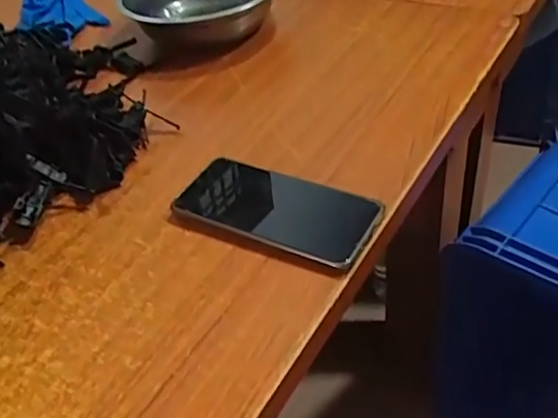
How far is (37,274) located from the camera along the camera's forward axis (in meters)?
0.473

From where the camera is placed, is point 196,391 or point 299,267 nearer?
point 196,391

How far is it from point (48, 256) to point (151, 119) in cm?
18.4

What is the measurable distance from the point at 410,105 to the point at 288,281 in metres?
0.236

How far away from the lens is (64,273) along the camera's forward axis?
46.9 centimetres

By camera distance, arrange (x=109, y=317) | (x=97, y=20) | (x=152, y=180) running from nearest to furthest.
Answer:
(x=109, y=317), (x=152, y=180), (x=97, y=20)

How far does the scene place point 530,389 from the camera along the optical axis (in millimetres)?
734

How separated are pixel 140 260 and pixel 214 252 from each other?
0.193ft

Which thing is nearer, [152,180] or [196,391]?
[196,391]

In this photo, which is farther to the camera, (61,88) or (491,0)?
(491,0)

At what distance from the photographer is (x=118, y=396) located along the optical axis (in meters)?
0.381

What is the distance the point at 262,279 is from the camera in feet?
1.469

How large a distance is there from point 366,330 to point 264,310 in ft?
2.364

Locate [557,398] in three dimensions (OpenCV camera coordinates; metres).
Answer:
(0.336, 0.229, 0.721)

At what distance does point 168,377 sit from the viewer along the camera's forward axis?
389mm

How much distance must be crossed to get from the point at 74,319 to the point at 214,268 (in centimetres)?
10.7

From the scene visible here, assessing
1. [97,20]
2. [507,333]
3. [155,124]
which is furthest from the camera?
[97,20]

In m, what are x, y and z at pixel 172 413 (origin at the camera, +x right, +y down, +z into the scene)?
(-0.066, 0.126, 0.368)

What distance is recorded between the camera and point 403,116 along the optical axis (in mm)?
564

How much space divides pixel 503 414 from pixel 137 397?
57.0 cm

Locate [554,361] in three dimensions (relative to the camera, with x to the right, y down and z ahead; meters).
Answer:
(0.317, 0.176, 0.689)

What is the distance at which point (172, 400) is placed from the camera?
374 millimetres

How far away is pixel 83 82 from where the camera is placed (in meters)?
0.666
